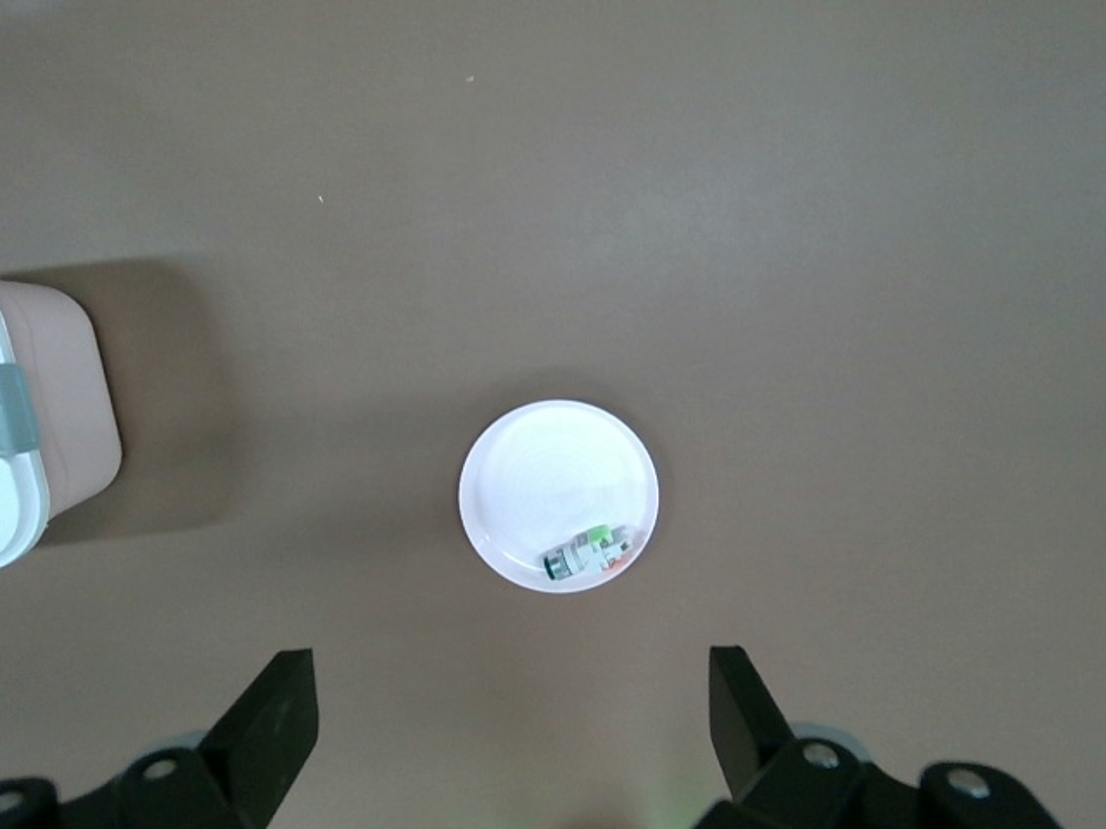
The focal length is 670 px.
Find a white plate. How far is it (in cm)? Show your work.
Pixel: (559, 467)
Opposite edges: (460, 496), (657, 496)
Apparent size = 657 − 460 = 197 px
Physical size ≈ 18.3 cm
Depth = focal length × physical size / apparent size = 670 × 18.3 / 197 = 62.2 cm
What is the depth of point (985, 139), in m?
0.570
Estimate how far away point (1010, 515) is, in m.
0.628
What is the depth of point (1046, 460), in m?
0.618
